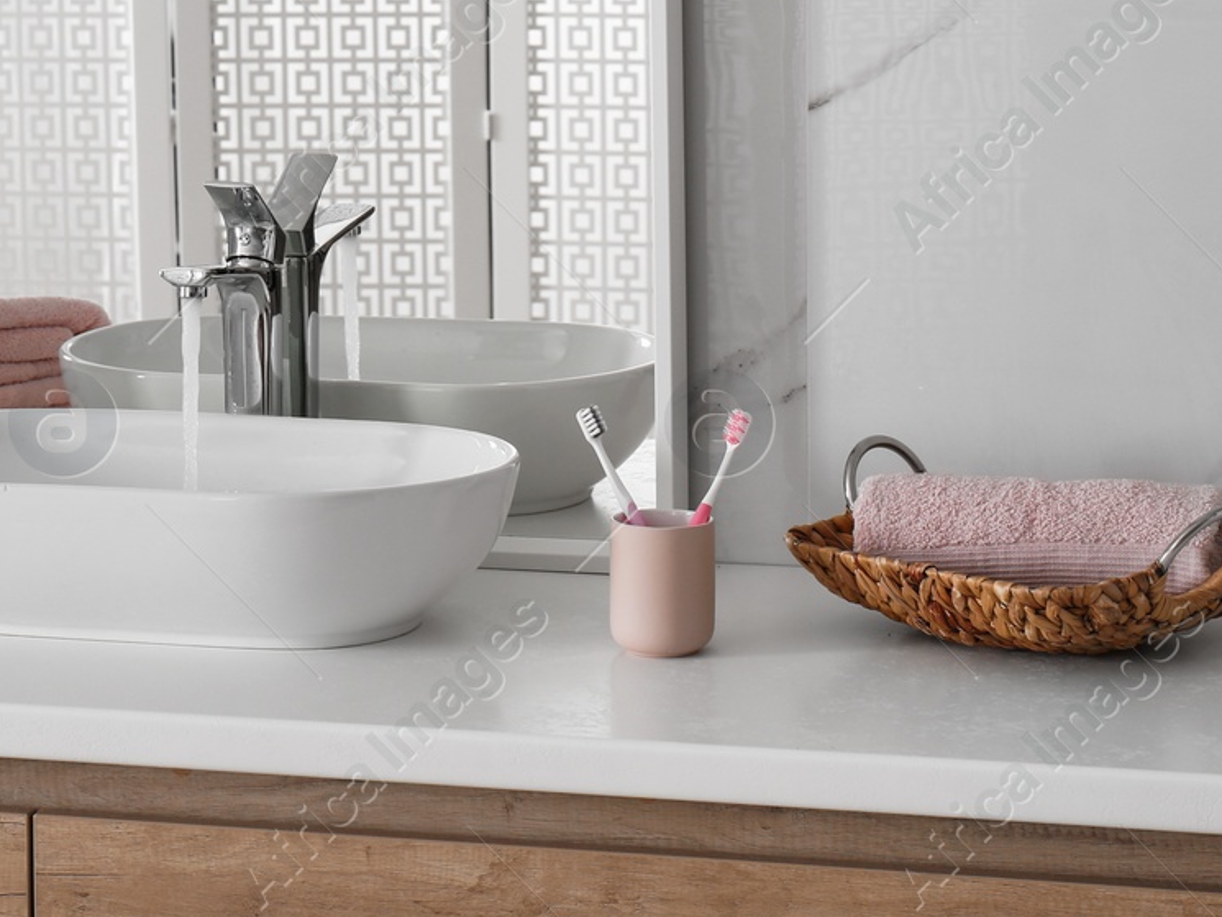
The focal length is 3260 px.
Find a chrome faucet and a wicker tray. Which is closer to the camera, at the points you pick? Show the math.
Chrome faucet: at (269, 282), depth ≈ 260.1 cm
Wicker tray: at (1035, 611), depth ≈ 226.0 cm
Compare the depths: 226.0 < 260.1
Closer: wicker tray
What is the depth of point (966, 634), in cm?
229.7
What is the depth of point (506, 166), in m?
2.559
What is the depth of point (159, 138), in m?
2.622
